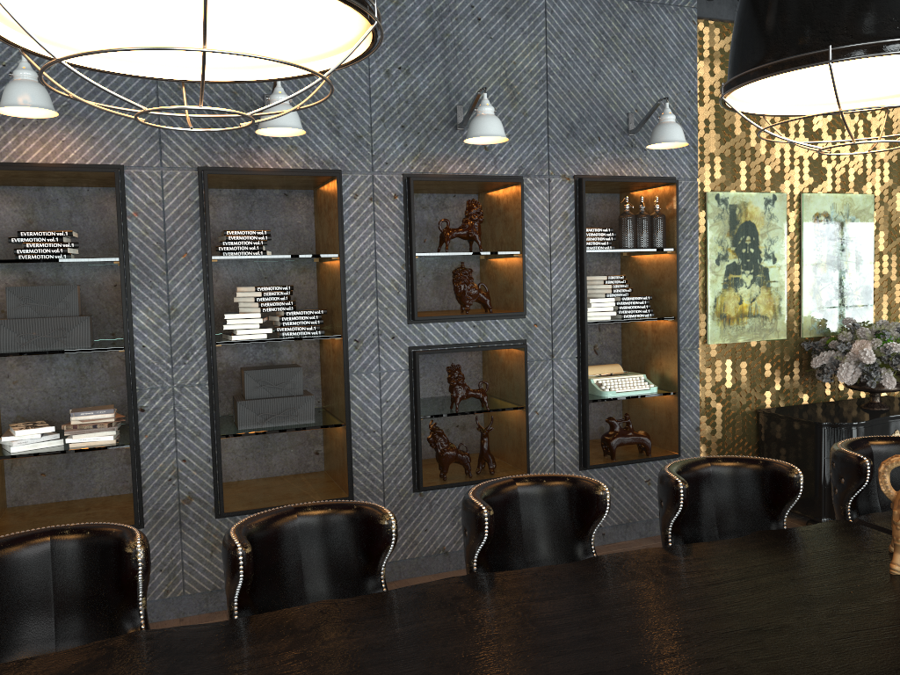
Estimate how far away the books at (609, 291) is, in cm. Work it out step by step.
Edges: (587, 292), (631, 290)
Real size ≈ 28.7 cm
Size in pixels = √((631 − 587)² + (292 − 290)²) = 44 px
Focal length ≈ 780 px
Depth = focal length × real size / size in pixels = 780 × 28.7 / 44 = 508.8 cm
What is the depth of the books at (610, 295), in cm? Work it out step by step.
Edges: (587, 296), (628, 294)
Real size ≈ 27.4 cm
Size in pixels = √((628 − 587)² + (296 − 294)²) = 41 px
Depth = focal length × real size / size in pixels = 780 × 27.4 / 41 = 521.3 cm
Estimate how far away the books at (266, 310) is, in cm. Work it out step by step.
Edges: (238, 308), (292, 309)
Real size ≈ 29.6 cm
Size in pixels = √((292 − 238)² + (309 − 308)²) = 54 px
Depth = focal length × real size / size in pixels = 780 × 29.6 / 54 = 427.6 cm
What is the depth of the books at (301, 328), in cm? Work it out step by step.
Edges: (276, 329), (321, 328)
Real size ≈ 25.0 cm
Size in pixels = √((321 − 276)² + (329 − 328)²) = 45 px
Depth = focal length × real size / size in pixels = 780 × 25.0 / 45 = 433.3 cm
